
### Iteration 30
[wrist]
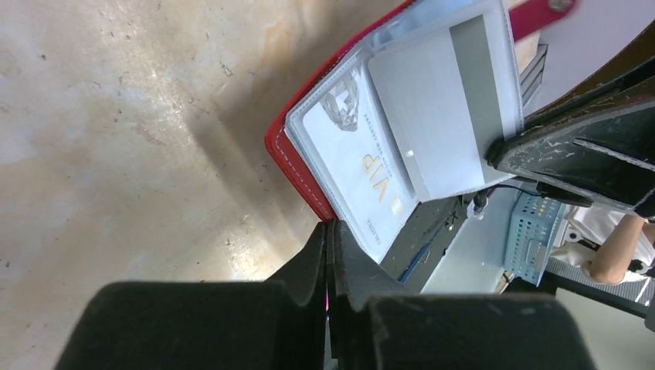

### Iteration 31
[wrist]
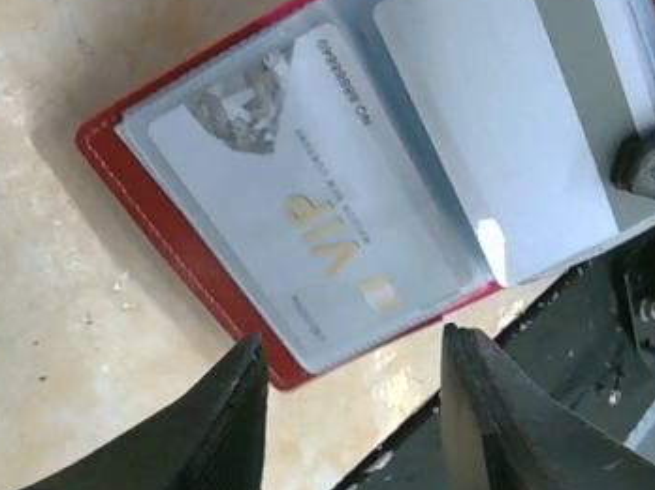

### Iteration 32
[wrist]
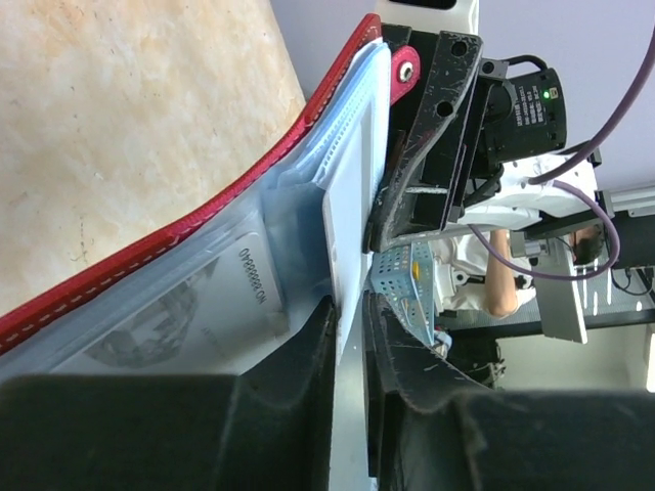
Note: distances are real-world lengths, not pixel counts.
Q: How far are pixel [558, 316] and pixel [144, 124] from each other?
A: ~987 millimeters
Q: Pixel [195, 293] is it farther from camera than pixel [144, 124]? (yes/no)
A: no
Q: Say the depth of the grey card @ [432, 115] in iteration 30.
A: ~152 millimeters
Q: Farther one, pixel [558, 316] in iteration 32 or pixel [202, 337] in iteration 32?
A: pixel [558, 316] in iteration 32
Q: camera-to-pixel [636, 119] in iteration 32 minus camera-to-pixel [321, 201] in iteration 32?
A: ~545 millimeters
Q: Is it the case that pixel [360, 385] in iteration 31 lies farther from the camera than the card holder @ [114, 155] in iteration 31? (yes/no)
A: yes
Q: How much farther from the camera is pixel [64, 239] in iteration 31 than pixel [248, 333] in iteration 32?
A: 98 millimeters
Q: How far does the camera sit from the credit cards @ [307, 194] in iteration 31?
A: ~212 millimeters
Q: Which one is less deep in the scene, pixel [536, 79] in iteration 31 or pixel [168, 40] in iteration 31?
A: pixel [536, 79] in iteration 31
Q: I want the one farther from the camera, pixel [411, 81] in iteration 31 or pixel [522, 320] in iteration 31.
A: pixel [522, 320] in iteration 31
